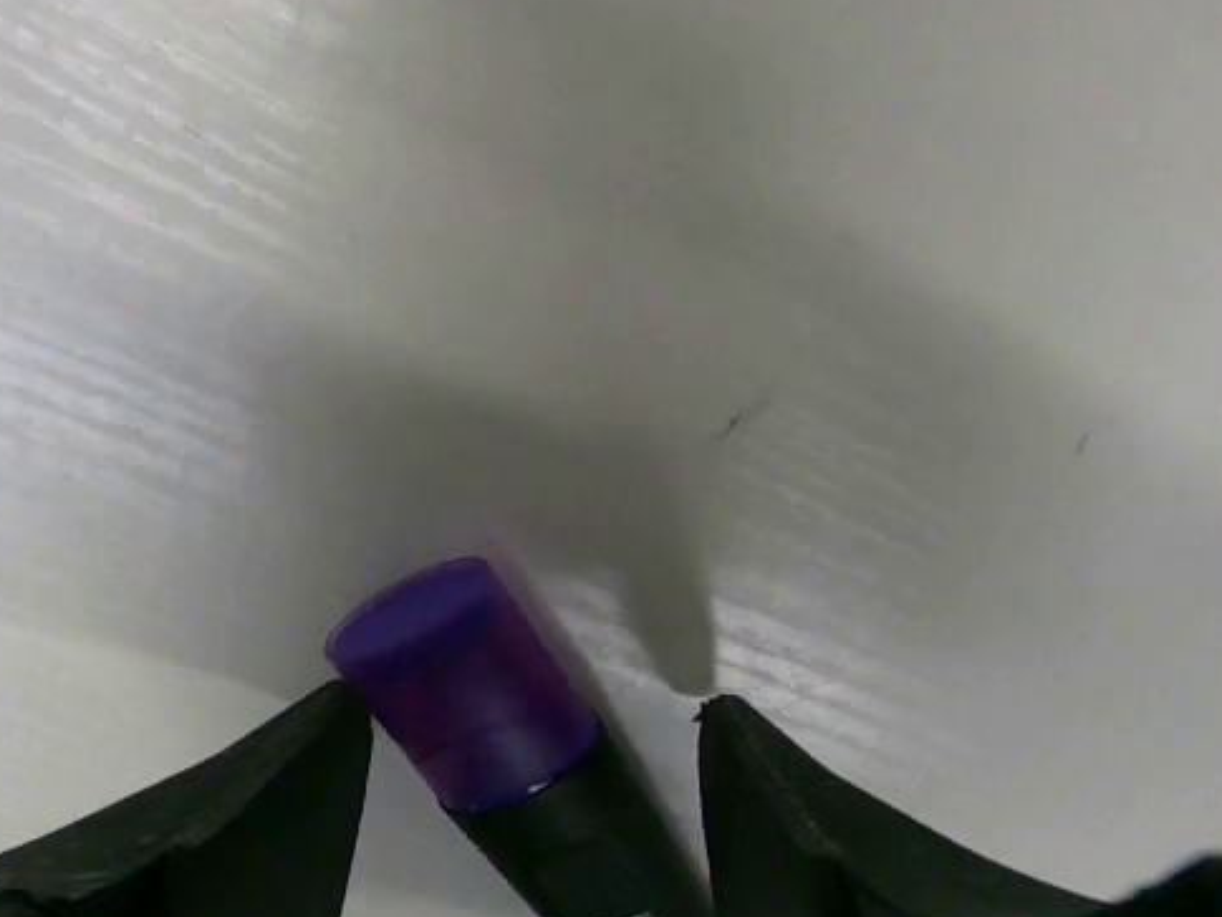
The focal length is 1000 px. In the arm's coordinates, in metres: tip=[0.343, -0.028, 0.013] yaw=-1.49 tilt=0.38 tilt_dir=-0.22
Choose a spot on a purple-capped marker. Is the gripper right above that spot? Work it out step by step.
Purple-capped marker: at (458, 673)
Spot straight below the gripper: (527, 706)
Gap right in the image ≈ -0.010 m
Gap up in the image ≈ 0.015 m
Image right, in the arm's axes = (cos(yaw), sin(yaw)) = (cos(-1.49), sin(-1.49)) = (0.081, -0.997)
Image up, in the arm's axes = (-sin(yaw), cos(yaw)) = (0.997, 0.081)
Move = gap right × image right + gap up × image up = -0.010 × (0.081, -0.997) + 0.015 × (0.997, 0.081) = (0.014, 0.011) m
Goal = tip + move = (0.343, -0.028) + (0.014, 0.011) = (0.357, -0.017) m
Distance to move = √(0.014² + 0.011²) = 0.018 m
Lined up (within 0.02 m)? 0.018 < 0.02, so yes
